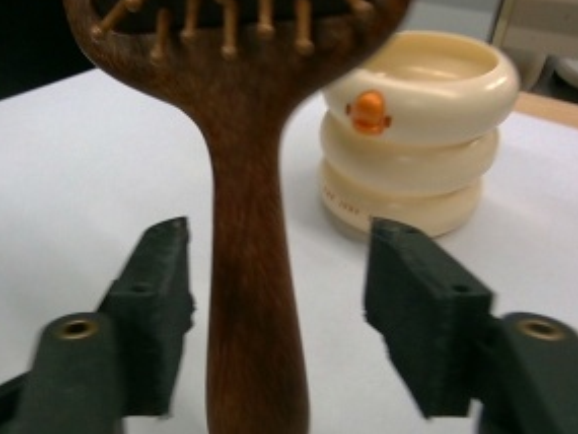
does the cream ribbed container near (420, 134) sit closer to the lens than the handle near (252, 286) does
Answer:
No.
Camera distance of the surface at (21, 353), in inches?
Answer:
Approximately 8.3 inches.
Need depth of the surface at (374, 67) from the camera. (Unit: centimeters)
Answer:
Its depth is about 27.8 centimeters.
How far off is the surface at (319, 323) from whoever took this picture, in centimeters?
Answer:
I'd say 23.1 centimeters.
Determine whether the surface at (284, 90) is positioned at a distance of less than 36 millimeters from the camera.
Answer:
No.
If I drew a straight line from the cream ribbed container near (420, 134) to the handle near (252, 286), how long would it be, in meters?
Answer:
Approximately 0.166 meters.
